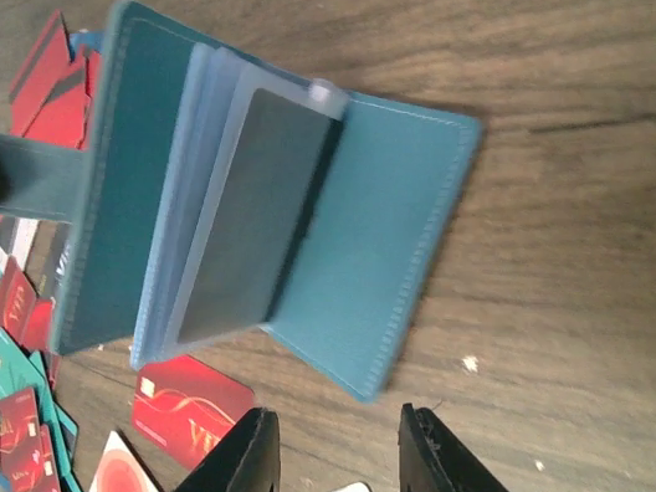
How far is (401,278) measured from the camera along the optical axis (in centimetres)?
16.9

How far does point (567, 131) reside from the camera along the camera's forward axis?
0.472 ft

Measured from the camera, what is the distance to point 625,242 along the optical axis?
0.437ft

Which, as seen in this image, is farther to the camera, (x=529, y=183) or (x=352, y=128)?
(x=352, y=128)

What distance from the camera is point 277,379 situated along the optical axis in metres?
0.20

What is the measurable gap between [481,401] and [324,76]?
0.14 m

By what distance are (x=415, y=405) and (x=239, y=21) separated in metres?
0.19

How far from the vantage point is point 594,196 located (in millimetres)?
139

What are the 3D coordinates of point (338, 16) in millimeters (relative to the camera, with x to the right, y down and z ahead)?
(4, -92, 197)

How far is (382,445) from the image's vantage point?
174 millimetres

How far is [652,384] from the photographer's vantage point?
0.418 feet

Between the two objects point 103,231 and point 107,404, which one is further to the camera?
point 107,404

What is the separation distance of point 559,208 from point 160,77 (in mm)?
121

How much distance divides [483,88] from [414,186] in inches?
1.53

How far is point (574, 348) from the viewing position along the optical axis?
0.14 m

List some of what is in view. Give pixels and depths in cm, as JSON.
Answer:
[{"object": "holder", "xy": [370, 250], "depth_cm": 17.7}, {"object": "red card", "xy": [190, 405], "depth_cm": 23.6}, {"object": "dark card", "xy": [252, 213], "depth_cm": 16.2}]

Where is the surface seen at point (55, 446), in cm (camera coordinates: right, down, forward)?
(-17.7, 13.0, 30.8)
